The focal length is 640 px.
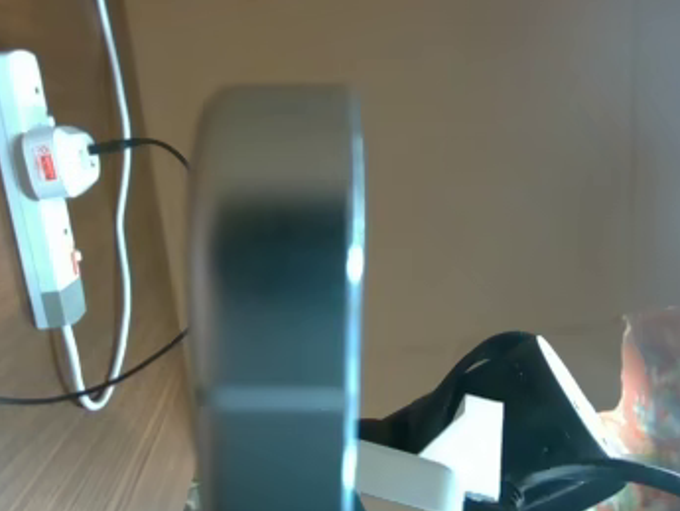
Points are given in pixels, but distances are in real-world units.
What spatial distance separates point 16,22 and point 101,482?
395 millimetres

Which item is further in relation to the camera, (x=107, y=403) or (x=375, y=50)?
(x=375, y=50)

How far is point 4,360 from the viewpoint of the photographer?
417 mm

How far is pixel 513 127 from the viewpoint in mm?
850

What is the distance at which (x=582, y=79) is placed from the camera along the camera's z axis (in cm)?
84.3

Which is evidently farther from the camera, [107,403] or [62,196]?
[107,403]

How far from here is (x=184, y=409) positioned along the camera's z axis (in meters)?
0.879

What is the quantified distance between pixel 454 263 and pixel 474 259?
27 mm

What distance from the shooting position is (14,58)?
43.2 centimetres

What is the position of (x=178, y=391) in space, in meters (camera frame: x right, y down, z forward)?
(-0.222, 0.186, 0.854)

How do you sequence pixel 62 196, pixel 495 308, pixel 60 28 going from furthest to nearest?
pixel 495 308
pixel 60 28
pixel 62 196

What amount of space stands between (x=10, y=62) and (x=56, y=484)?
310 millimetres

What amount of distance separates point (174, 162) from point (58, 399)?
0.429 m

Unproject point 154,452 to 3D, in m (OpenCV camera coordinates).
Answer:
(-0.217, 0.230, 0.723)

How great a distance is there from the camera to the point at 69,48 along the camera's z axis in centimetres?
59.9

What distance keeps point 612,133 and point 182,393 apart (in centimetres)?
67.3

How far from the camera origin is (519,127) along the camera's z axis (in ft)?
2.792

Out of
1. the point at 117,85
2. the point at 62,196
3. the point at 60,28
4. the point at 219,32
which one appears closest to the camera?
the point at 62,196

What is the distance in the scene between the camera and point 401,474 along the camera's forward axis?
14.0 cm

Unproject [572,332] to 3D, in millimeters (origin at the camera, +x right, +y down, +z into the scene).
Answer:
(331, 111, 932)

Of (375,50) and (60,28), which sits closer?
(60,28)

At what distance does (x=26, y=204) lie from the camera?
0.449 metres

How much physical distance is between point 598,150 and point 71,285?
684 mm
